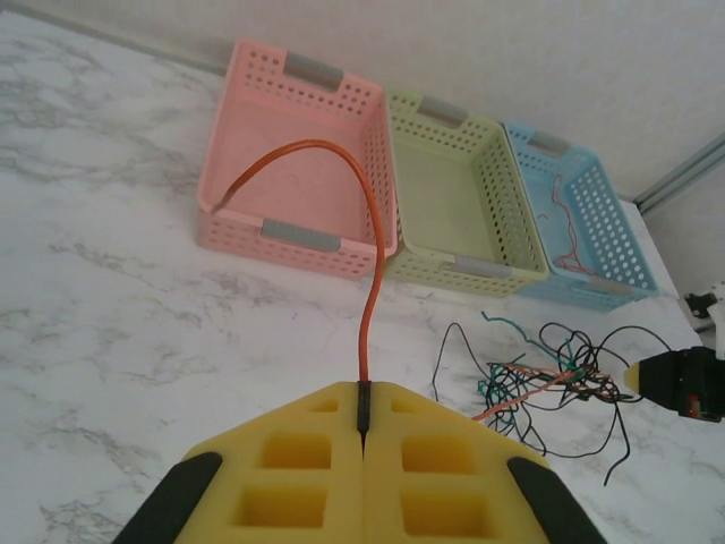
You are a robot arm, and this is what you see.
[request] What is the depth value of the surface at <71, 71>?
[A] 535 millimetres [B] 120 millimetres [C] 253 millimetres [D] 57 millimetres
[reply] A
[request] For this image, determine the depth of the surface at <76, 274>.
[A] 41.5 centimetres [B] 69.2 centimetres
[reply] A
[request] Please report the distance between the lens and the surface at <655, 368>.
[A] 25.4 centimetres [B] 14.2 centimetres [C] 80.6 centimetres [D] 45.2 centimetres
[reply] D
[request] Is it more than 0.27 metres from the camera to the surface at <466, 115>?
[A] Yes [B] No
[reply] A
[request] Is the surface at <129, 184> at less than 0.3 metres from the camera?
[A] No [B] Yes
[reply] A
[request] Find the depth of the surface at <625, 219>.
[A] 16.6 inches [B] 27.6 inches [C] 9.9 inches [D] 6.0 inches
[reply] B
